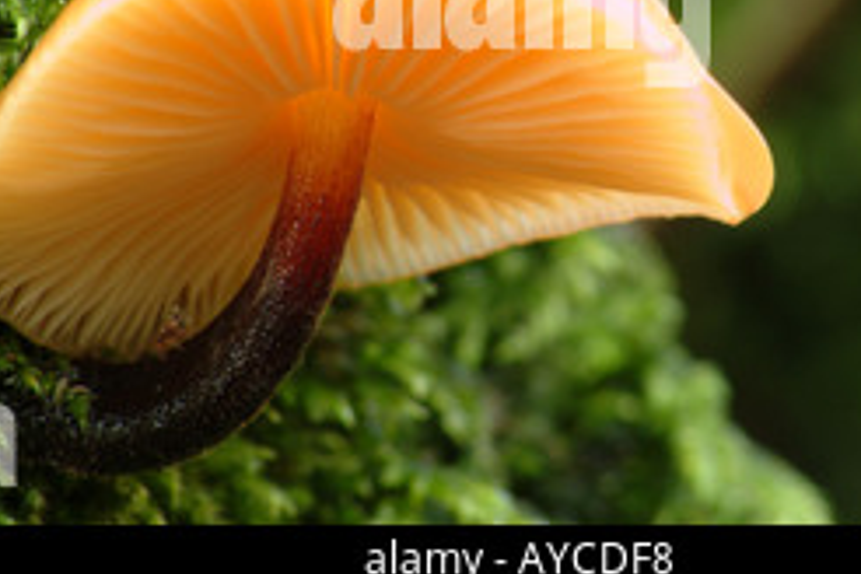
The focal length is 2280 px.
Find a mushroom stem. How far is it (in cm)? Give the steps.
Position in the image: (239, 330)
Opposite edges: (103, 474), (372, 103)
Size in the image = √((372 − 103)² + (474 − 103)²) = 458 px
Real size ≈ 2.3 cm
Distance = focal length × real size ÷ size in the image = 2280 × 2.3 ÷ 458 = 11.4 cm
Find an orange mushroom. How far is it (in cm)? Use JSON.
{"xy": [306, 134], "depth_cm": 11.7}
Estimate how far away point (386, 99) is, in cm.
11.6
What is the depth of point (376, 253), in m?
0.13
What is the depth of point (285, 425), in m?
0.13
